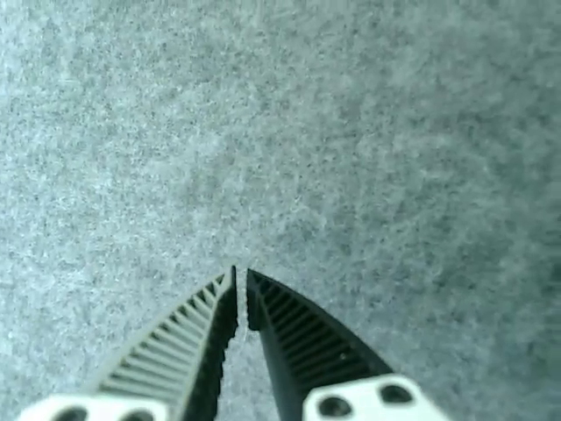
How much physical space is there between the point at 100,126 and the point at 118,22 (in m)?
0.047

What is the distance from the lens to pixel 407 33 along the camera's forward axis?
14.0 cm

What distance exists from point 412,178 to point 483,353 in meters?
0.061

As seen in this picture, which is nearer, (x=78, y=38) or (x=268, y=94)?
(x=268, y=94)

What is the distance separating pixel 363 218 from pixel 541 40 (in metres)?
0.081

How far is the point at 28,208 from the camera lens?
7.42 inches

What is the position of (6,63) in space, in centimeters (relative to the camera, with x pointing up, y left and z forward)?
(7.4, 13.7, 19.8)

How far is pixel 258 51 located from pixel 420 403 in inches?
5.28

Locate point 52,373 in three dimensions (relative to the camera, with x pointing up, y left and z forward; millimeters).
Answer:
(-73, 102, 179)

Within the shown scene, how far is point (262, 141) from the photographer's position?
0.155m

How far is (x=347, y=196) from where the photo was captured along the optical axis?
0.470 ft

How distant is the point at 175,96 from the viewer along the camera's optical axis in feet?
0.550

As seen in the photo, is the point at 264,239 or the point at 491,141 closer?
the point at 491,141

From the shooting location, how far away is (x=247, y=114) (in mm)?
157

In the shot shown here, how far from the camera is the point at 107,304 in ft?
0.564

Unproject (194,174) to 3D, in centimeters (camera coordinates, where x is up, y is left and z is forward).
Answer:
(1.5, 3.5, 16.3)

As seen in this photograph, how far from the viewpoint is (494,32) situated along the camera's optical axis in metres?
0.132

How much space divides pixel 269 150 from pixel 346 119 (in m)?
0.031

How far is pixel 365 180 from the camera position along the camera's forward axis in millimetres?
142

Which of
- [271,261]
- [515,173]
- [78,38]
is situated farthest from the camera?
[78,38]

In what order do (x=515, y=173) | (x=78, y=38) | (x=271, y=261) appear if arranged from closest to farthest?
1. (x=515, y=173)
2. (x=271, y=261)
3. (x=78, y=38)

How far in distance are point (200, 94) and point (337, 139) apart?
2.42 inches

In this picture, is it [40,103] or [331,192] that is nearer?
[331,192]
